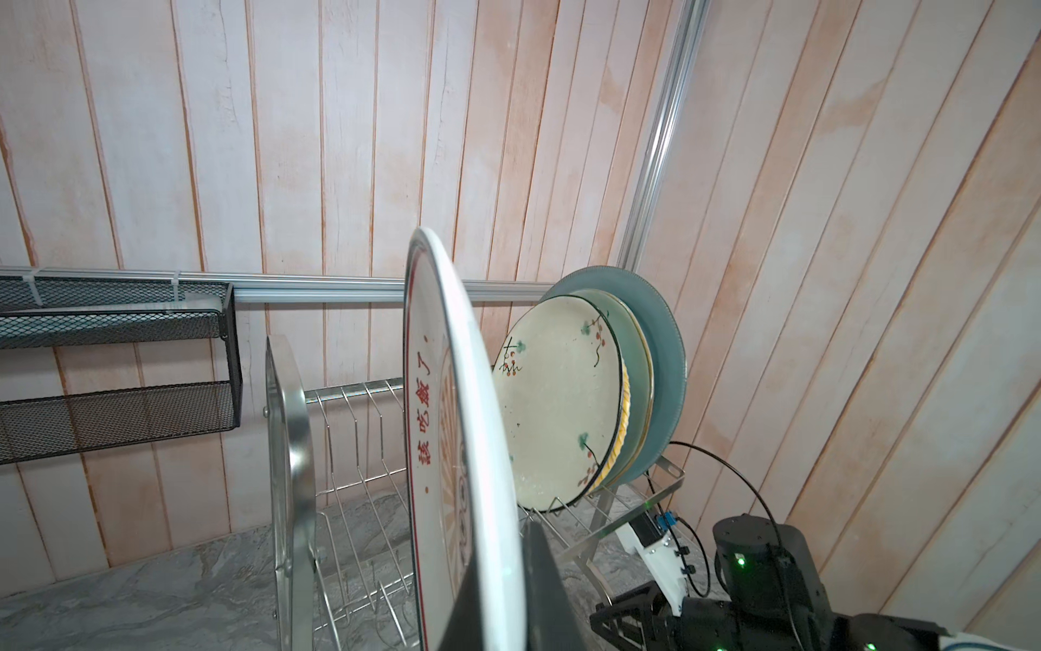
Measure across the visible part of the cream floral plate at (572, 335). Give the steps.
True span ≈ 18.0 cm
Opposite edges: (545, 301), (582, 493)
Span in the image = sqrt((582 - 545)^2 + (493 - 301)^2) = 196 px
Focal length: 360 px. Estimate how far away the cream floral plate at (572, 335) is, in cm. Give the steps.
Depth = focal length * true span / span in the image = 360 * 18.0 / 196 = 33.1 cm
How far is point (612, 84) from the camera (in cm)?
69.4
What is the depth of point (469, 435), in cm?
7.4
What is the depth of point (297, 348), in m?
0.564
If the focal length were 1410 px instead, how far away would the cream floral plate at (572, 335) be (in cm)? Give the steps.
Depth = focal length * true span / span in the image = 1410 * 18.0 / 196 = 129.5 cm
